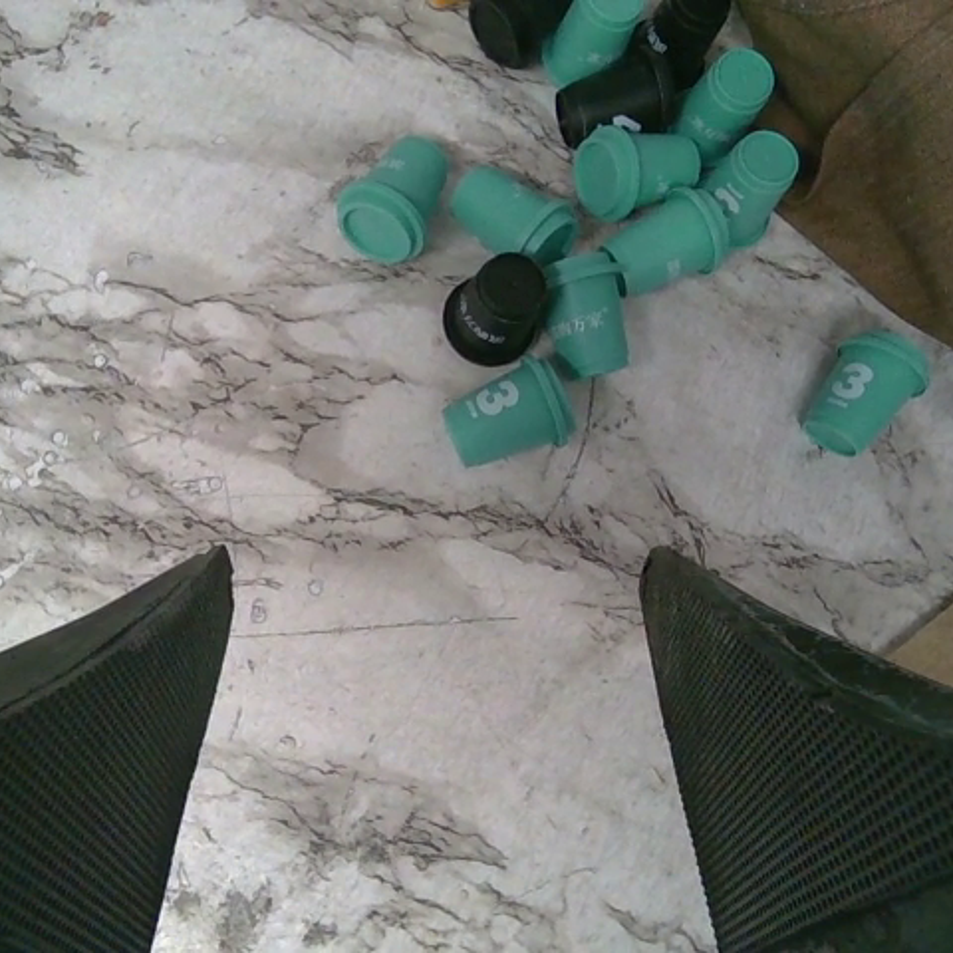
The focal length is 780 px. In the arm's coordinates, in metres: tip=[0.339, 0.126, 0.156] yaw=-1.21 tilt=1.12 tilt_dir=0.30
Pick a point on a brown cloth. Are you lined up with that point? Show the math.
Brown cloth: at (936, 108)
Spot straight below the gripper: (389, 623)
Error right in the picture ≈ 0.173 m
Error up in the picture ≈ 0.162 m
Picture right, in the arm's axes = (cos(yaw), sin(yaw)) = (cos(-1.21), sin(-1.21)) = (0.353, -0.936)
Picture up, in the arm's axes = (-sin(yaw), cos(yaw)) = (0.936, 0.353)
Move = error right × picture right + error up × picture up = 0.173 × (0.353, -0.936) + 0.162 × (0.936, 0.353) = (0.213, -0.105) m
Goal = tip + move = (0.339, 0.126) + (0.213, -0.105) = (0.552, 0.021) m
Distance to move = √(0.213² + (-0.105)²) = 0.237 m
Lined up (within 0.02 m)? 0.237 ≥ 0.02, so no
